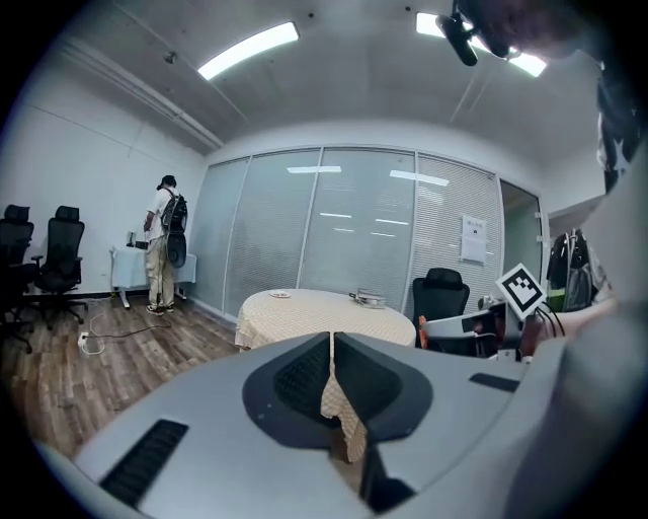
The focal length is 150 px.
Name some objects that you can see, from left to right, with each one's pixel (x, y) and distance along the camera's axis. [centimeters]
- beige checkered tablecloth: [263, 319], 60.3 cm
- black office chair: [442, 293], 114.9 cm

